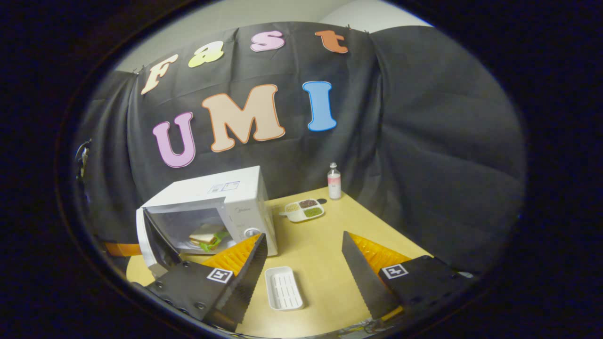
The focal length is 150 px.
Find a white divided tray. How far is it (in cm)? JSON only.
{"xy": [296, 215], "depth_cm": 57.5}
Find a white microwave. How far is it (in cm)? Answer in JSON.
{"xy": [218, 199], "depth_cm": 30.0}
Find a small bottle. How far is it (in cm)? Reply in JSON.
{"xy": [333, 175], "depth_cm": 62.7}
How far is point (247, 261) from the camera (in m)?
0.086
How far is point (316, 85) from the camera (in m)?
0.622
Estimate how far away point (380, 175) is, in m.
0.837
